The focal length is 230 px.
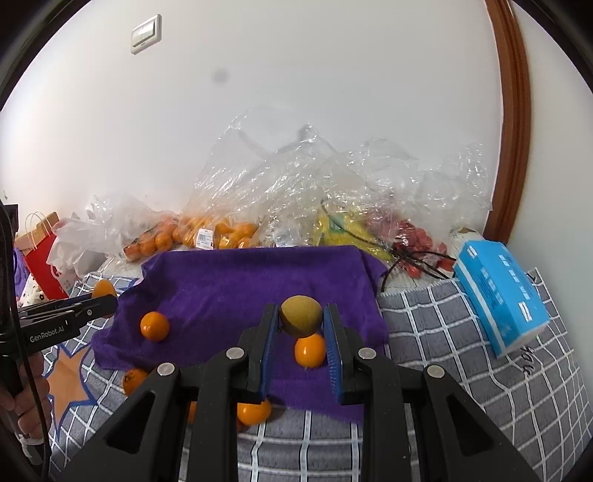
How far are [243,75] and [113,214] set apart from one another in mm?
343

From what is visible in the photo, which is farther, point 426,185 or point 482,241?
point 426,185

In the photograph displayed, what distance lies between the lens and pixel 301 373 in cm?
20.8

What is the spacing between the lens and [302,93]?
0.337 metres

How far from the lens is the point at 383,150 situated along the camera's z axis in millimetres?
244

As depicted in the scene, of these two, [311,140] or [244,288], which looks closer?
[244,288]

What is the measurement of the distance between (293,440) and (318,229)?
292mm

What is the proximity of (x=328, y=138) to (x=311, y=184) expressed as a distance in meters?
0.107

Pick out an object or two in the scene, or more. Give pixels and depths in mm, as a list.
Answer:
- round yellow-green fruit [300, 315]: 114 mm
- bags [334, 185]: 339 mm
- orange [254, 412]: 161 mm
- small oranges [155, 325]: 233 mm
- towel [241, 282]: 334 mm

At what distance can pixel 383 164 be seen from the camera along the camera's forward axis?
0.254 meters

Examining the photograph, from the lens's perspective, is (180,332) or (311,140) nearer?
(180,332)

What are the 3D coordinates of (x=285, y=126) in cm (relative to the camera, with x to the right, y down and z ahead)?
(-2.8, -23.0, 37.3)

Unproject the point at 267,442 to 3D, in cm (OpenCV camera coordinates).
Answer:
(-3.0, 17.2, 15.2)

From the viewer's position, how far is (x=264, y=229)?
15.12 inches

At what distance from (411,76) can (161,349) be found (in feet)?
1.954

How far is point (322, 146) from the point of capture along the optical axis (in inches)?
14.84

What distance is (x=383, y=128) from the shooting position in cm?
36.0

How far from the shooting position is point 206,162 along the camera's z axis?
356 millimetres
